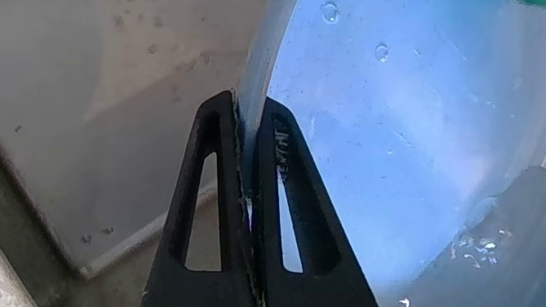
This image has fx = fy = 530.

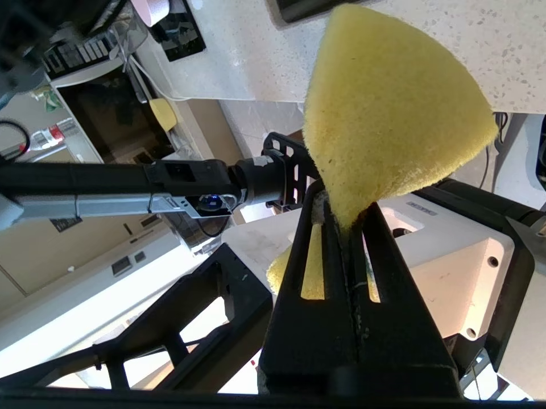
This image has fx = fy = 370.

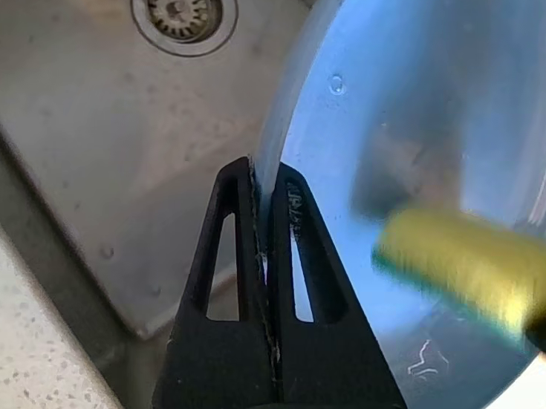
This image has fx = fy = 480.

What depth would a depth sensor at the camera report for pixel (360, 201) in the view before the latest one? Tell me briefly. 10.9cm or so.
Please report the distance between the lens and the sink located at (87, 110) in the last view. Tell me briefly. About 45.7cm.
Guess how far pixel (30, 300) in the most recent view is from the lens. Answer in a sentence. That's 23.5cm.
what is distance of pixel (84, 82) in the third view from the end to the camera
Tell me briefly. Around 45.7cm.
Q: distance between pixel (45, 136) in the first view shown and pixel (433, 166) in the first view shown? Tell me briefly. 34.2cm
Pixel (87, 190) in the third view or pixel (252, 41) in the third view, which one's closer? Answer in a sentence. Pixel (87, 190) in the third view is closest.
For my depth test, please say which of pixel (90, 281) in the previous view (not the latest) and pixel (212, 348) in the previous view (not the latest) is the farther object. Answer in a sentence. Pixel (90, 281) in the previous view (not the latest) is the farther one.
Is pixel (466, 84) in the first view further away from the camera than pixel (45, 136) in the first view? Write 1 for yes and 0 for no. 0
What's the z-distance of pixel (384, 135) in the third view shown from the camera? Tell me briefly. Looks like 18.5cm.
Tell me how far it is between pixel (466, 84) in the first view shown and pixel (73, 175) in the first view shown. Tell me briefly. 34.4cm
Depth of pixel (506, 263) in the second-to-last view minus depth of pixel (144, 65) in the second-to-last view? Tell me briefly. About -97.1cm.
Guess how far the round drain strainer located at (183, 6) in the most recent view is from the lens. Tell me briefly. About 51.5cm.
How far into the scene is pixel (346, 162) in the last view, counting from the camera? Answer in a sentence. It's about 17.4cm away.
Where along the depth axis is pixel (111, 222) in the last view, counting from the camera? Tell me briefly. 45.2cm or so.
